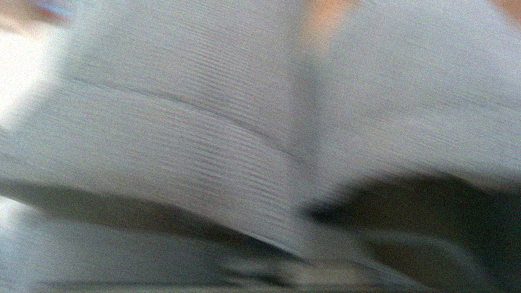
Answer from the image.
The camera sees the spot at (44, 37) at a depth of 0.75 m.
